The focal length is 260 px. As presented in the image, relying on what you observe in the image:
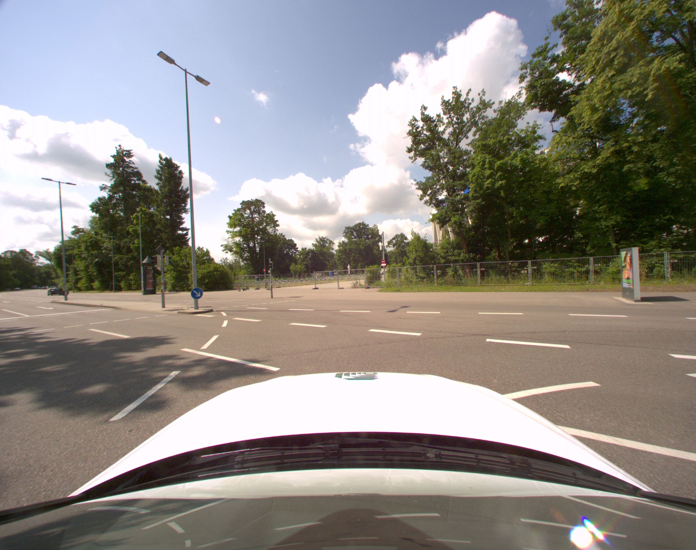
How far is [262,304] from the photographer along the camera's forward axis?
1662 cm

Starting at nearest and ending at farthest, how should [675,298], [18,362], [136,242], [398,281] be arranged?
[18,362] < [675,298] < [398,281] < [136,242]

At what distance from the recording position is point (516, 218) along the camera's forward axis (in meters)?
22.8

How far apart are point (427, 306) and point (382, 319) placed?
424 cm

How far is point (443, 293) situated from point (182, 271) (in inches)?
1566

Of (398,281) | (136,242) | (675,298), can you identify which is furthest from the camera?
(136,242)

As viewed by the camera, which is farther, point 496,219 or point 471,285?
point 496,219

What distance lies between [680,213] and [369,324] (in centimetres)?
2284

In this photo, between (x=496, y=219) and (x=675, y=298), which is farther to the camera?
(x=496, y=219)

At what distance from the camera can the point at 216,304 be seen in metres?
18.0

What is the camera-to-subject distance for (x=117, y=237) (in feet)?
167

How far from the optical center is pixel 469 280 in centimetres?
2283

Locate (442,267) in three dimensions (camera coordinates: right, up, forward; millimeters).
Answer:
(8457, 561, 24447)

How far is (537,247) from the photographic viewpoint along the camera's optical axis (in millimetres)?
27493

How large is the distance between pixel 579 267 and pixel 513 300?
32.5 feet

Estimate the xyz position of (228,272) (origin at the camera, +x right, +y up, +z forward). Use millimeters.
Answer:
(-18444, 193, 38602)

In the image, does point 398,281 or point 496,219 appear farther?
point 496,219

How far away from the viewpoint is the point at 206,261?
128 feet

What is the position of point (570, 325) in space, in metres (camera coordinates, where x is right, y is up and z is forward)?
(6.02, -1.41, 7.22)

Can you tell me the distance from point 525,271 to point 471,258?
606cm

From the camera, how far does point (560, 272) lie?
774 inches

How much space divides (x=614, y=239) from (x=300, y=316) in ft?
75.8

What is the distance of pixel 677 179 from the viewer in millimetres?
16236
